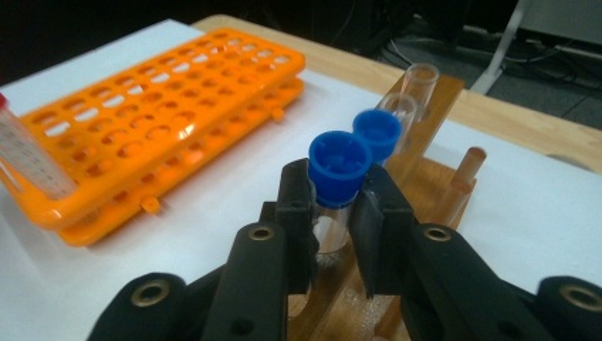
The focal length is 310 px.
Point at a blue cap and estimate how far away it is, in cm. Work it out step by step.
Pixel: (340, 151)
Edges: (337, 208), (342, 131)
Span in pixels = √((342 - 337)² + (208 - 131)²) = 77 px
Real span ≈ 1.9 cm
Depth = focal length × real span / span in pixels = 310 × 1.9 / 77 = 7.6 cm
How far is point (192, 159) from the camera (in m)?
0.241
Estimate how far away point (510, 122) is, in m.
0.321
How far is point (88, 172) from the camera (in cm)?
19.9
